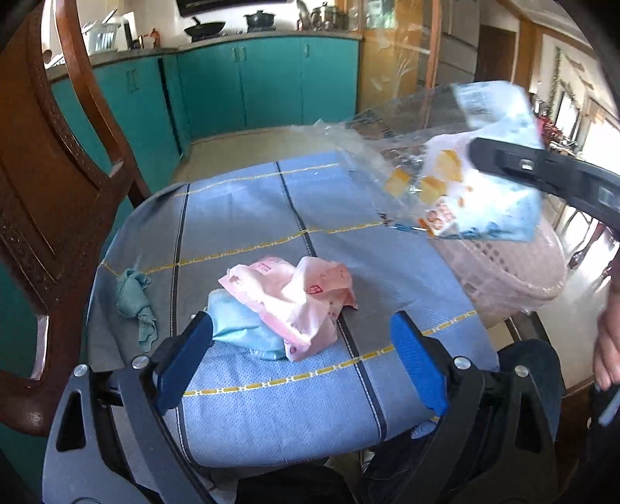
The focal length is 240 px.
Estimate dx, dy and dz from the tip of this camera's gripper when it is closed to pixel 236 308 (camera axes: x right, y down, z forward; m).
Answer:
(-0.049, 0.011, 0.044)

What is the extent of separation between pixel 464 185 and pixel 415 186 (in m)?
0.03

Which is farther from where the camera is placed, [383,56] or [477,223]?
[383,56]

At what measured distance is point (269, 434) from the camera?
0.14 metres

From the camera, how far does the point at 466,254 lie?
0.20 metres

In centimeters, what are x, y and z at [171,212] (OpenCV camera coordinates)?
(-20.2, -5.7, 33.0)

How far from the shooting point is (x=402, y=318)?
0.320ft

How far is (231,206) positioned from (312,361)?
238 mm

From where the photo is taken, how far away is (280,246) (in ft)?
0.90

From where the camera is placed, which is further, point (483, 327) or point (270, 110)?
point (270, 110)

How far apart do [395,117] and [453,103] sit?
0.04 metres

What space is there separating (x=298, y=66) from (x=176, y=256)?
160.5 cm

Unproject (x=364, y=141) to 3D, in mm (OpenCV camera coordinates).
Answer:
(37, -63, 127)

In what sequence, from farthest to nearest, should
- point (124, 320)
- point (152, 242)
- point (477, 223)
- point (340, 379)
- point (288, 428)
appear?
point (152, 242) → point (124, 320) → point (340, 379) → point (288, 428) → point (477, 223)

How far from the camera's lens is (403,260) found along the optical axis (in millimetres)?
251

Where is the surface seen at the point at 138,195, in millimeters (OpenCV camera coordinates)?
(-271, -89, 324)

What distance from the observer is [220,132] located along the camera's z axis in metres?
1.53

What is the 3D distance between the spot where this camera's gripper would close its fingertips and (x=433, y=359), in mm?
78

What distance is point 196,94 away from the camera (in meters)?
1.26

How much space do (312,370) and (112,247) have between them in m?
0.29

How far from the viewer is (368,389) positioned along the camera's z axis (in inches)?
6.47

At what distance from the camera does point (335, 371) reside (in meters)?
0.18

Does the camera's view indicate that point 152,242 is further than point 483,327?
Yes

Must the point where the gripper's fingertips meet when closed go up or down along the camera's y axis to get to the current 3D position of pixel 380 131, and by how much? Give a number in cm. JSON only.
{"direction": "up", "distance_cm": 10.5}

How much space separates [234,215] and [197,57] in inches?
60.58

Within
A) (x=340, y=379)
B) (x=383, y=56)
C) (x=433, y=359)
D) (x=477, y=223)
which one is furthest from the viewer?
(x=383, y=56)

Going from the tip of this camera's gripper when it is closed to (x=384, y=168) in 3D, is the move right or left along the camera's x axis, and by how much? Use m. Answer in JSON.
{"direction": "right", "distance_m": 0.046}
